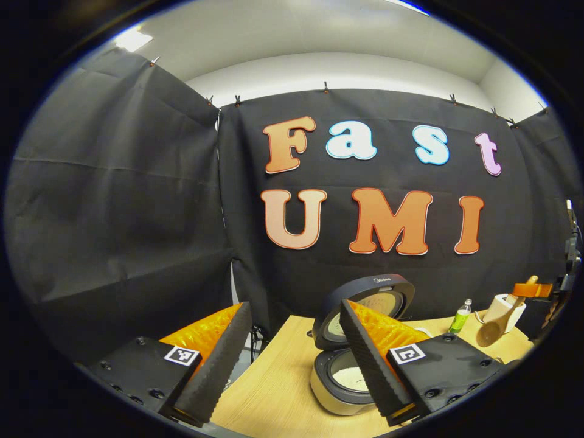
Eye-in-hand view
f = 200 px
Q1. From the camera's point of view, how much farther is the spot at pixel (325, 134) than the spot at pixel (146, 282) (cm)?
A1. 36.8 centimeters

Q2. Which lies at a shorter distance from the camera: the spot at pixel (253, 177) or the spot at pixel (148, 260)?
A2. the spot at pixel (148, 260)

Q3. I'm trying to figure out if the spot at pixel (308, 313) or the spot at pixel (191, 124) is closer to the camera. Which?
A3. the spot at pixel (191, 124)

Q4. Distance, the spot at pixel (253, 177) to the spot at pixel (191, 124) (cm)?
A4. 48.4 centimeters

